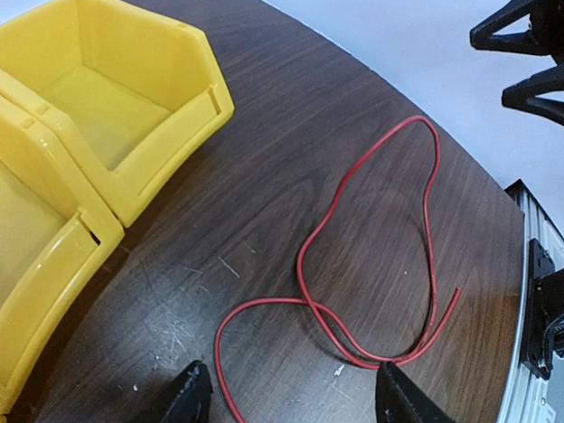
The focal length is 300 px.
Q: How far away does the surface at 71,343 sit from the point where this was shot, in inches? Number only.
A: 5.2
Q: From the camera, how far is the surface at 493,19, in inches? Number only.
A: 5.3
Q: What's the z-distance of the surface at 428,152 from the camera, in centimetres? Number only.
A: 33.8
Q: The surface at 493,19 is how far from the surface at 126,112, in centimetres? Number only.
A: 27.6
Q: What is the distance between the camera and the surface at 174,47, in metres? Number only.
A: 0.184
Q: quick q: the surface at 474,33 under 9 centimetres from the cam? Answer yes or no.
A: No
